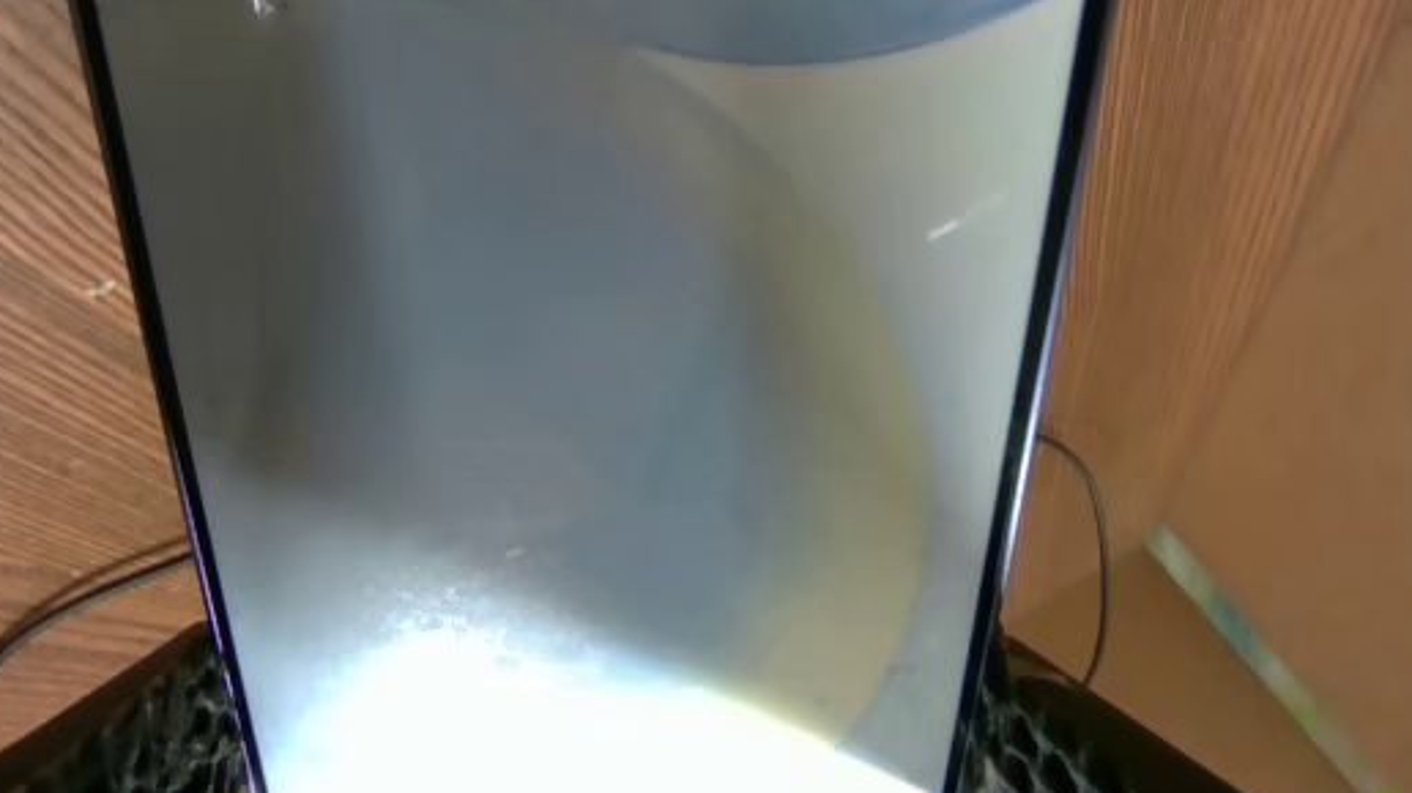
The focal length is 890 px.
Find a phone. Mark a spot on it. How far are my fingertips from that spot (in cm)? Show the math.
Where the fingertips would meet: at (609, 674), depth ≈ 9.5 cm
Phone: at (595, 140), depth ≈ 6.7 cm
Forward = object depth - fingertip depth = 6.7 - 9.5 = -2.8 cm
Right of the fingertips ≈ -0.1 cm
Down from the fingertips ≈ -5.0 cm
Distance = √(forward² + right² + down²) = √((-2.8)² + (-0.1)² + (-5.0)²) = 5.7 cm
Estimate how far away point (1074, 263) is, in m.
0.411
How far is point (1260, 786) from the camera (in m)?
0.836
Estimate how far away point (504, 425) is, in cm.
7.6
